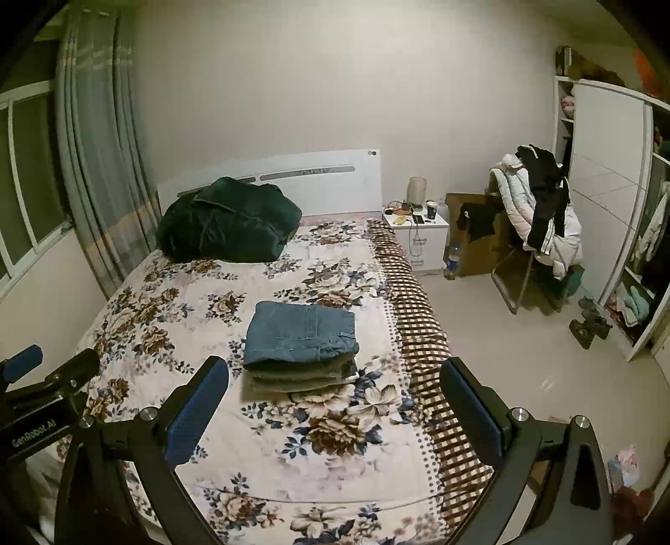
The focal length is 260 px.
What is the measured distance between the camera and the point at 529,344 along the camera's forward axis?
1.304 m

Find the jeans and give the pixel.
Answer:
[300,335]

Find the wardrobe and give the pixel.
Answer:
[603,176]

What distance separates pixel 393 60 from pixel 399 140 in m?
0.648

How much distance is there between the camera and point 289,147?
5.543ft

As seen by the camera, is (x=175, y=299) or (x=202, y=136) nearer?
(x=175, y=299)

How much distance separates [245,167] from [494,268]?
2.104 m

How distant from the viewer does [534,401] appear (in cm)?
97.7

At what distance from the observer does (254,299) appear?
42.58 inches

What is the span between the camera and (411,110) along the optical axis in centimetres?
155.6

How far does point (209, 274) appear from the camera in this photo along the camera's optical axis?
1.264 m

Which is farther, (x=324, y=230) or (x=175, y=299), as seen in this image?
(x=324, y=230)

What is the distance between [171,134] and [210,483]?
2.167 meters

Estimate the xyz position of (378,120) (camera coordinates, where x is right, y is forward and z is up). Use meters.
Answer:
(0.330, 1.604, 1.166)

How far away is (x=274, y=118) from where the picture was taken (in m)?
1.561

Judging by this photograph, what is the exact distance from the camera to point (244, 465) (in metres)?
0.539

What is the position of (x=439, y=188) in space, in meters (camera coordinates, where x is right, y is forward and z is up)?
(0.858, 1.895, 0.754)

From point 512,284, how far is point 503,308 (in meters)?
0.323

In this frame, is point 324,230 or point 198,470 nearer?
point 198,470
